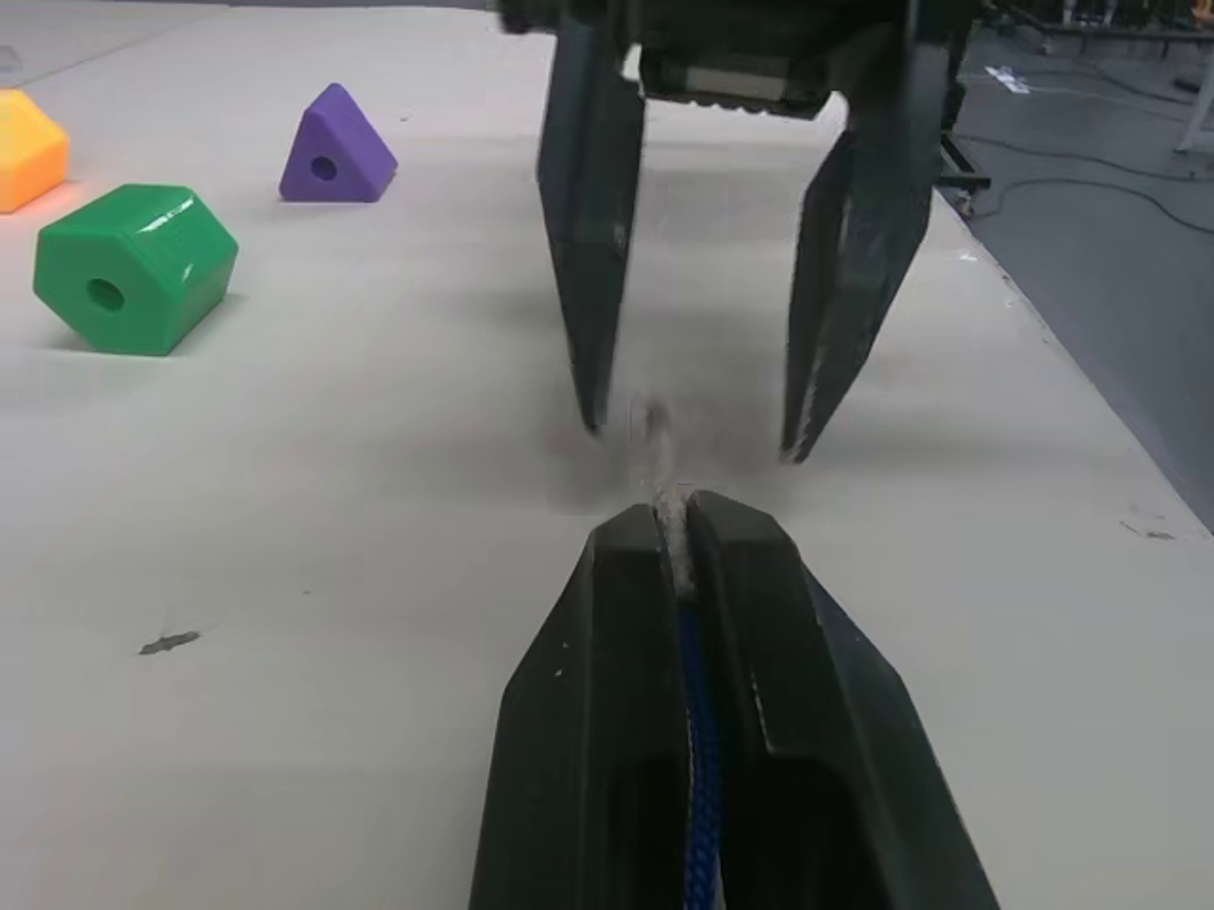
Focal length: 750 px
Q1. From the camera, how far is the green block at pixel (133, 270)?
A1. I'd say 15.3 cm.

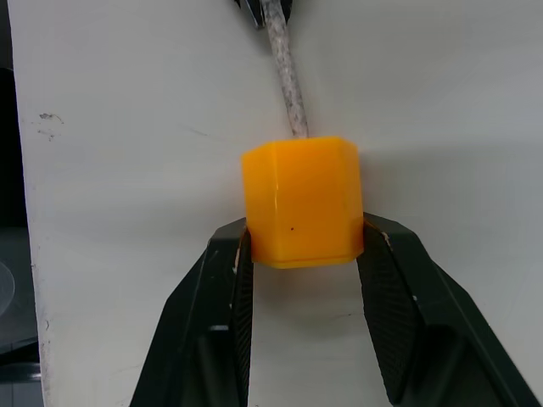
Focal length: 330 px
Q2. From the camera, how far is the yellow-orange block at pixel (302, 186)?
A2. I'd say 7.7 cm.

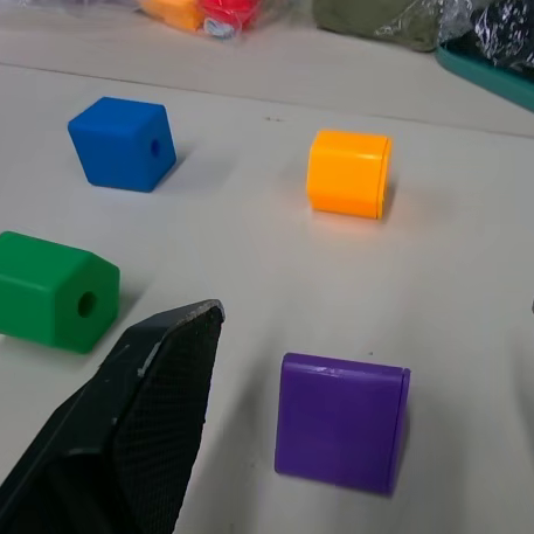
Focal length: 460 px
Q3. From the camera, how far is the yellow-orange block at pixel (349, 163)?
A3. I'd say 17.6 cm.

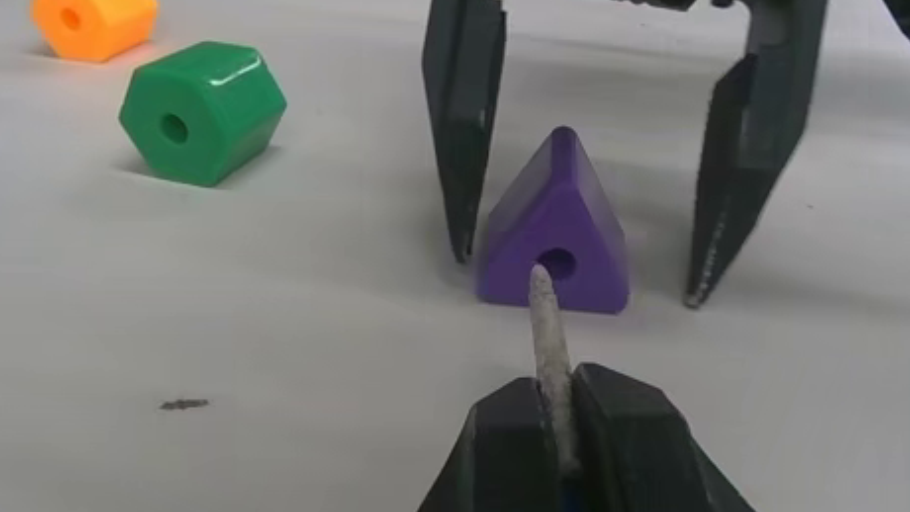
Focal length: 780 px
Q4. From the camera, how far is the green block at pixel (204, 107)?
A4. I'd say 18.6 cm.

